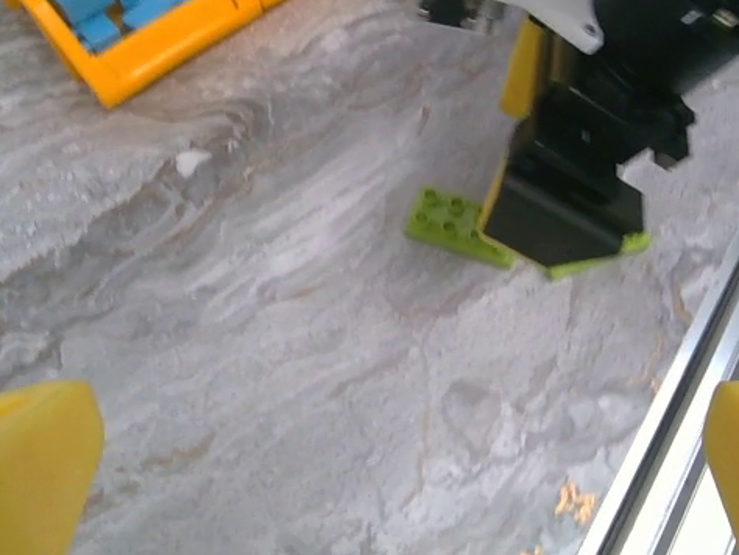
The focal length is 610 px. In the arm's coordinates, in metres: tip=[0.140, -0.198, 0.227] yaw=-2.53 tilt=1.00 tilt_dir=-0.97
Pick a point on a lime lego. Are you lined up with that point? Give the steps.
Lime lego: pixel (451, 220)
Going straight down, the gripper lands at: (390, 515)
Gap right in the picture: about 0.033 m
Gap up in the picture: about 0.148 m
Picture right, in the arm's axes = (cos(yaw), sin(yaw)) = (cos(-2.53), sin(-2.53)) = (-0.819, -0.574)
Picture up, in the arm's axes = (-sin(yaw), cos(yaw)) = (0.574, -0.819)
Move = gap right * picture right + gap up * picture up = 0.033 * (-0.819, -0.574) + 0.148 * (0.574, -0.819) = (0.058, -0.140) m
Goal = tip + move = (0.140, -0.198) + (0.058, -0.140) = (0.198, -0.338) m
Length of the move = sqrt(0.058^2 + (-0.140)^2) = 0.152 m
Lined up (within 0.02 m)? 0.152 >= 0.02, so no
